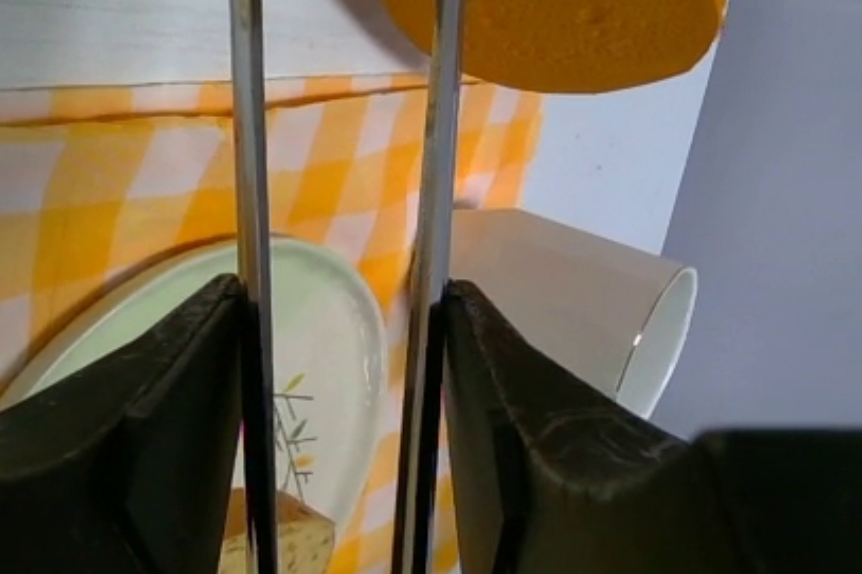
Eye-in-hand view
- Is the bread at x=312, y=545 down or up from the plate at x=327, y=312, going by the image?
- Down.
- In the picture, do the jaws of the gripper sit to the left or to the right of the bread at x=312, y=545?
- Right.
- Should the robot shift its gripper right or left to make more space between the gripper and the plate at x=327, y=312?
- Right.
